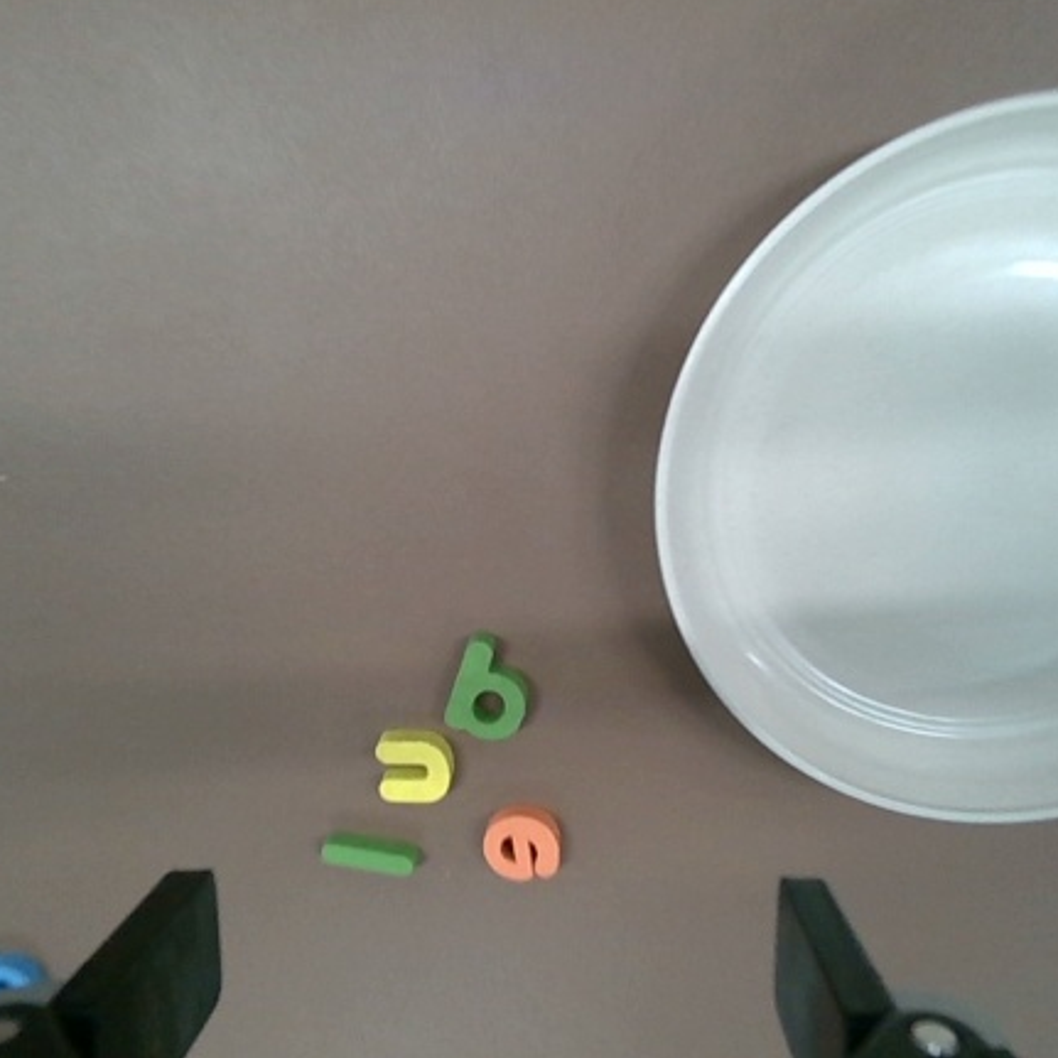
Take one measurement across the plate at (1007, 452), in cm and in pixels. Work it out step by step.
Physical span ≈ 19.7 cm
Edges: (1000, 101), (1000, 821)
Apparent span = 821 − 101 = 720 px
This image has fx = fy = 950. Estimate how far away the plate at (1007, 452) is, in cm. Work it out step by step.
Depth = focal length × physical span / apparent span = 950 × 19.7 / 720 = 26.0 cm
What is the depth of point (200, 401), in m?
0.28
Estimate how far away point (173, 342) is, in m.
0.28
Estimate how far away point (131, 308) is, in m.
0.28
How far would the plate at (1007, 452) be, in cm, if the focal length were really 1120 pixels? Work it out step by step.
Depth = focal length × physical span / apparent span = 1120 × 19.7 / 720 = 30.6 cm
